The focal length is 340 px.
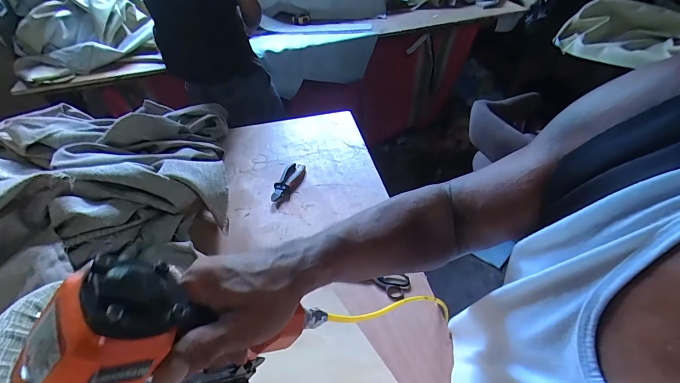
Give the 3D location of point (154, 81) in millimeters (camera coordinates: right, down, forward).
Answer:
(-831, -491, 1528)

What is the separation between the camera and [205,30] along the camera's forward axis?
121.1cm

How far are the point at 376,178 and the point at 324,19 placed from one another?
113.2cm

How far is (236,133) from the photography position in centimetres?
116.0

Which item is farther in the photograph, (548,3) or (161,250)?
(548,3)

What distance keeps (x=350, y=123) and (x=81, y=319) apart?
107.5 centimetres

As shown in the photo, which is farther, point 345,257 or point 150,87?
point 150,87

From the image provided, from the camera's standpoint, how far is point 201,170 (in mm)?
802

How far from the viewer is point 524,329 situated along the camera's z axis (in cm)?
28.5

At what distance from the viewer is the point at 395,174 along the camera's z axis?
1.989 metres

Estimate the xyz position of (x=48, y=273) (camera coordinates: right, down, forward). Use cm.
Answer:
(-51.7, 14.5, 60.5)

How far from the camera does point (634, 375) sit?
0.197 metres

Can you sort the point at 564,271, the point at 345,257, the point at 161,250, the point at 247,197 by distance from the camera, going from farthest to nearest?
the point at 247,197
the point at 161,250
the point at 345,257
the point at 564,271

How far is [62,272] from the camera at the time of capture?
60.8cm

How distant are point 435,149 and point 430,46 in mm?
570

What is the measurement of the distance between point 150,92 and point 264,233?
1130 mm

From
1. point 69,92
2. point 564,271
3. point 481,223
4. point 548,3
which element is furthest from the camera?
point 548,3

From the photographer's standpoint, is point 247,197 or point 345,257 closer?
point 345,257

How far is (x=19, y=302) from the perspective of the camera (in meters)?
0.323

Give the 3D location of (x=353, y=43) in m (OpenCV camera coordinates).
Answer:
(0.060, -0.679, 1.567)

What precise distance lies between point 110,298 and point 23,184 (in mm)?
691

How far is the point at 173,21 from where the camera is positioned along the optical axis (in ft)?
3.823

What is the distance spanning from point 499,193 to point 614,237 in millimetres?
108
